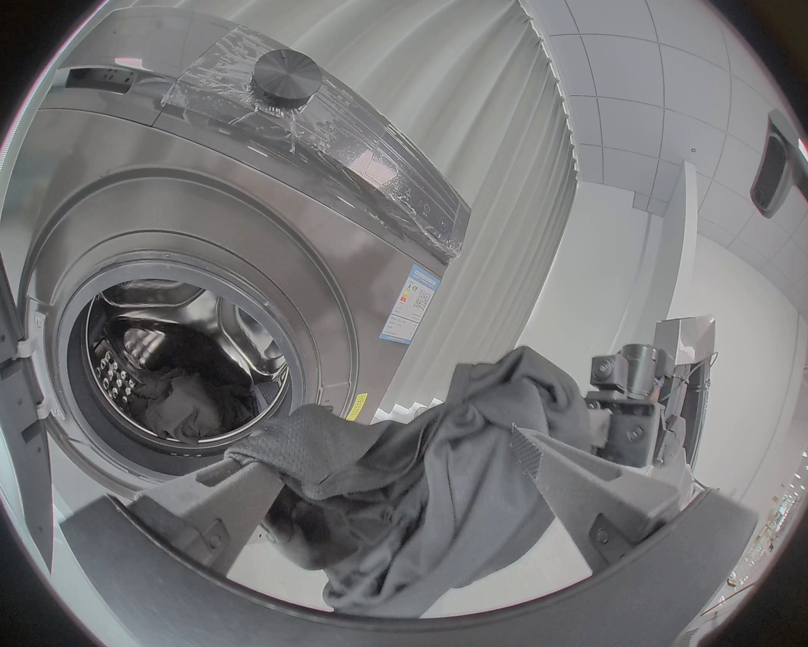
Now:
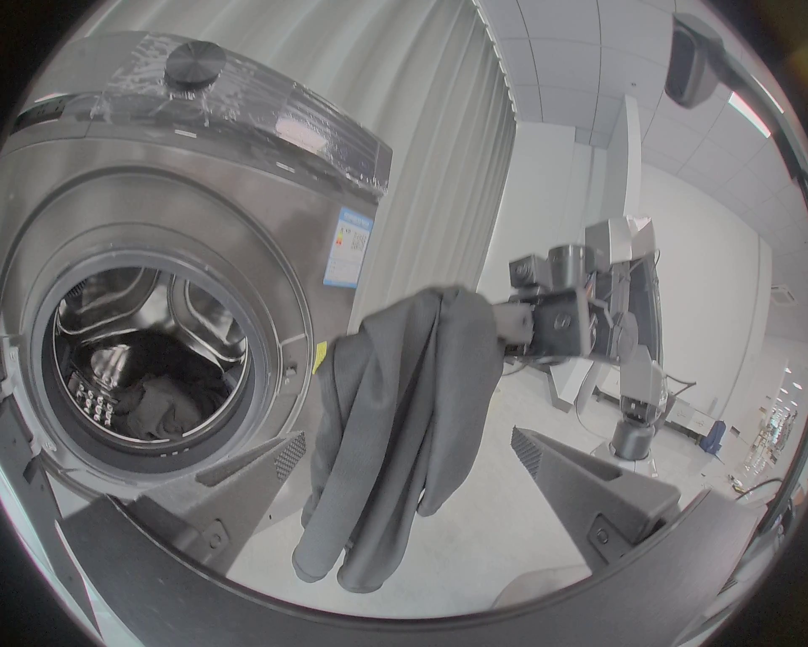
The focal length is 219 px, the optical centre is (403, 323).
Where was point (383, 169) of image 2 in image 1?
[460, 230]
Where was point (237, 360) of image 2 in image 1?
[270, 376]
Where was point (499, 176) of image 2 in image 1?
[555, 237]
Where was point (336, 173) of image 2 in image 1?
[416, 229]
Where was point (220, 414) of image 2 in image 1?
[243, 431]
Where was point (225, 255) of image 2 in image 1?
[286, 291]
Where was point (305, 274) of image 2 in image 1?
[362, 325]
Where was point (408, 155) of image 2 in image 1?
[473, 208]
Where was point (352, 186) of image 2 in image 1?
[428, 244]
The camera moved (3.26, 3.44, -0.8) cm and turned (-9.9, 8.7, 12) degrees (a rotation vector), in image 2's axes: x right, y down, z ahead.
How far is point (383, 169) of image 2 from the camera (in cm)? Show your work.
Same point in image 1: (460, 230)
Lens distortion: too large to triangulate
Depth ≈ 28.6 cm
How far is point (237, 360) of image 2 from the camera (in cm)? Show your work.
Same point in image 1: (270, 376)
Lens distortion: too large to triangulate
Depth ≈ 48.8 cm
